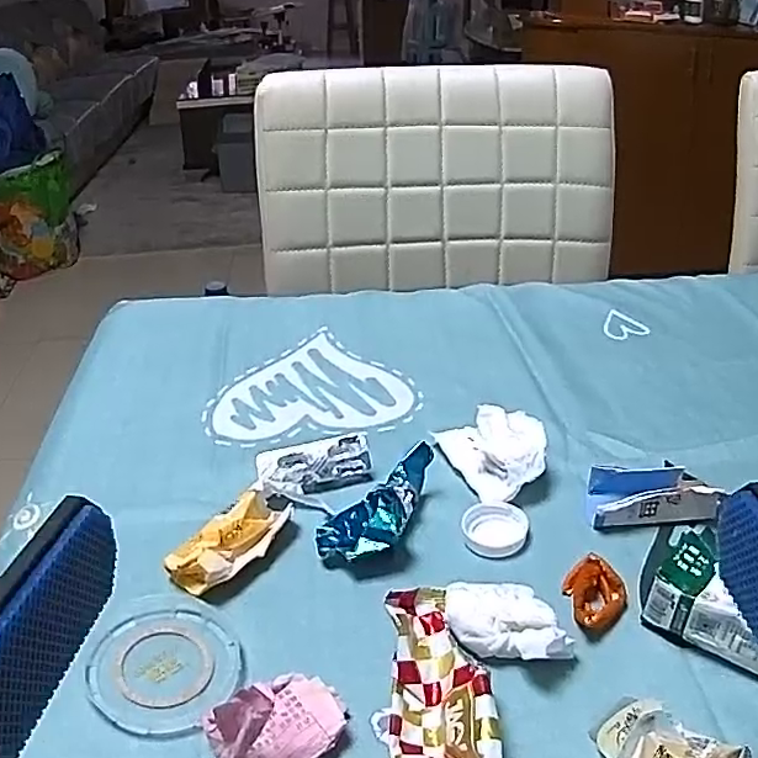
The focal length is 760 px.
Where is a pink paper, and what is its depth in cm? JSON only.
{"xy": [254, 720], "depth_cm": 27.2}
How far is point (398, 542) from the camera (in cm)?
44.4
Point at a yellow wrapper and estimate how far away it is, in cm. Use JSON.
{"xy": [233, 536], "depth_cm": 42.3}
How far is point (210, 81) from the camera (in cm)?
366.5
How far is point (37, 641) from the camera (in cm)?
8.6
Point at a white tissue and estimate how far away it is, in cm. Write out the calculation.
Position in the image: (501, 454)
Opposite edges: (462, 476), (534, 416)
Span in pixels = √((534 − 462)² + (476 − 416)²) = 94 px
True span ≈ 6.4 cm
Depth = focal length × true span ÷ span in pixels = 760 × 6.4 ÷ 94 = 51.7 cm
